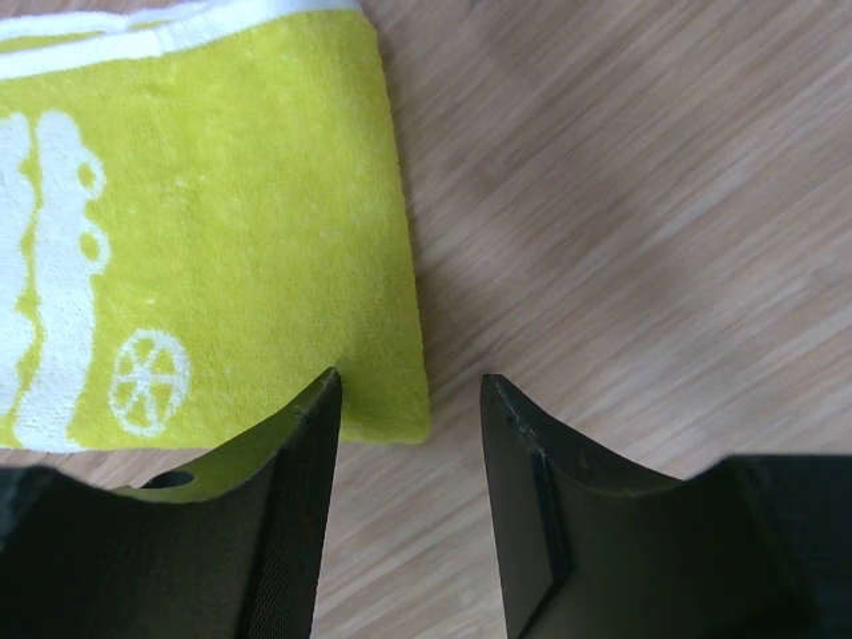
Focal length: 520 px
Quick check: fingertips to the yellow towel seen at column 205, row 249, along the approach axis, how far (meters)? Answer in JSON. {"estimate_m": 0.033}
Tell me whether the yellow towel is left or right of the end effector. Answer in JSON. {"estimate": "left"}
